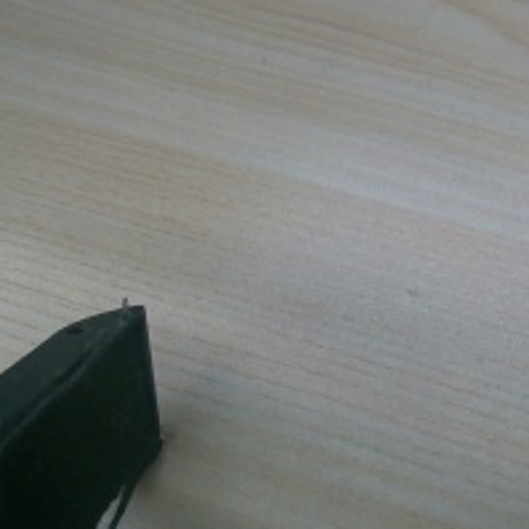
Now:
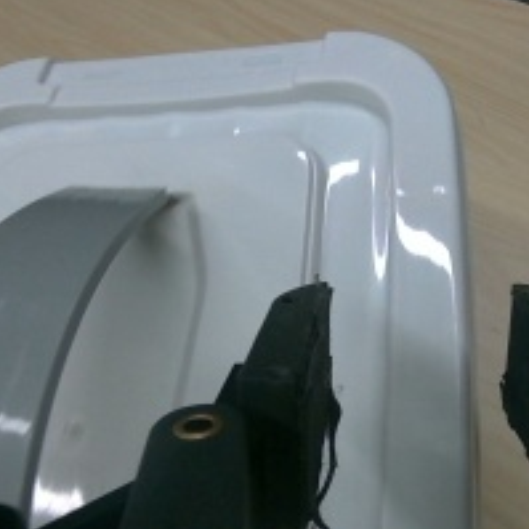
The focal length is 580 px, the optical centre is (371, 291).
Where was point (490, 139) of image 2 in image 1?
out of view
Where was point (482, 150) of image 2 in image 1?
out of view
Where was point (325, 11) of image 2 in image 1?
out of view
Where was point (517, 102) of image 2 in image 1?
out of view
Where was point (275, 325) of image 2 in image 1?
on the gripper
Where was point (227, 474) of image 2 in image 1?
on the gripper
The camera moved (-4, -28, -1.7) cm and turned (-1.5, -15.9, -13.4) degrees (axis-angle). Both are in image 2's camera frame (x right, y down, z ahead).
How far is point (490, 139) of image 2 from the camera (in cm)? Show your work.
In image 1: out of view, so can't triangulate
Estimated depth ≈ 31.6 cm
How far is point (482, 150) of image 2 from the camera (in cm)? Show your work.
In image 1: out of view, so can't triangulate
Estimated depth ≈ 31.3 cm
